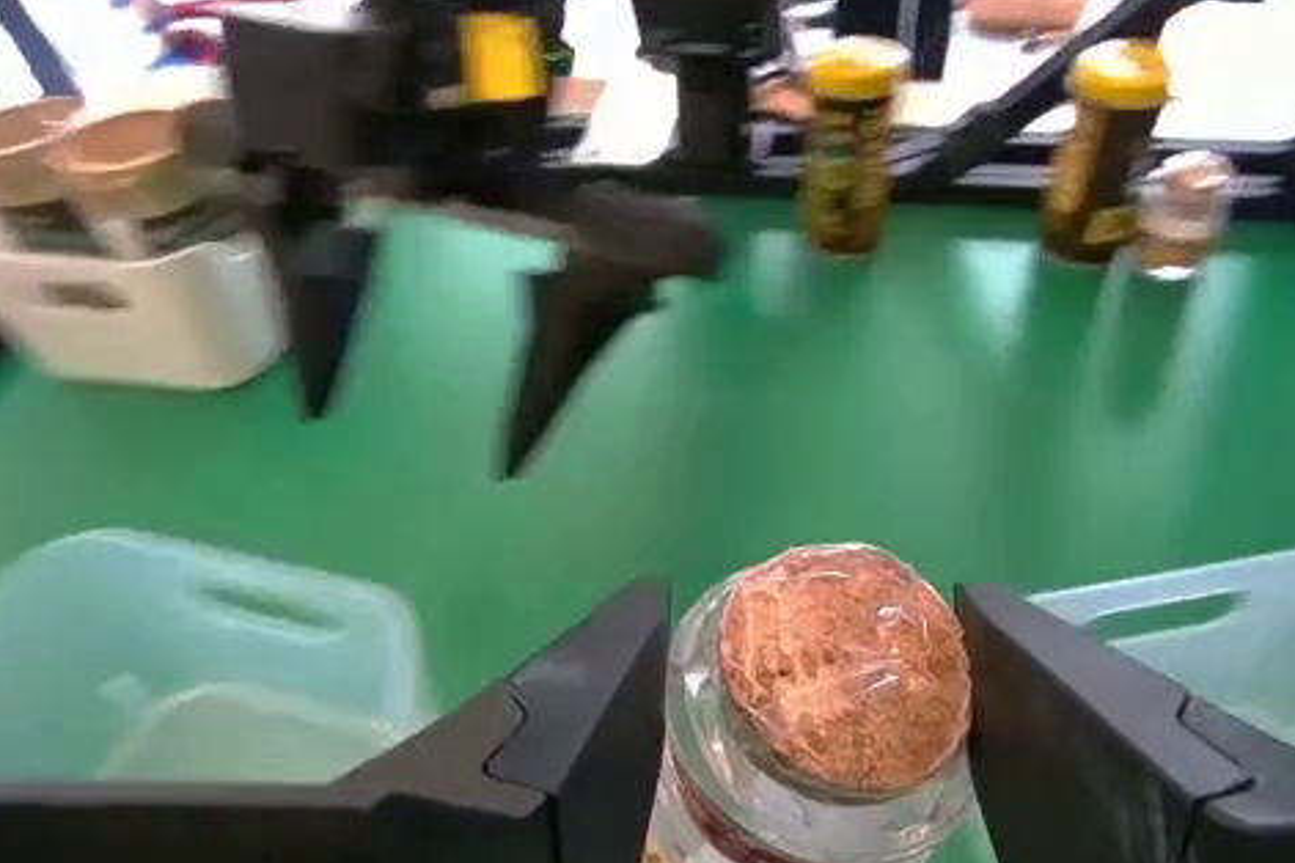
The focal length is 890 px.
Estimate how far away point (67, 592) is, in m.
0.284
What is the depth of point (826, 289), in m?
0.495
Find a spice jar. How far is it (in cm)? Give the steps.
Location: (1117, 81)
Edges: (1085, 263), (1126, 42)
Size in pixels = sqrt((1126 - 1085)^2 + (263 - 42)^2) = 225 px
Actual size: about 11.3 cm
Depth = focal length * actual size / size in pixels = 890 * 11.3 / 225 = 44.7 cm
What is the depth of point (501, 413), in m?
0.435
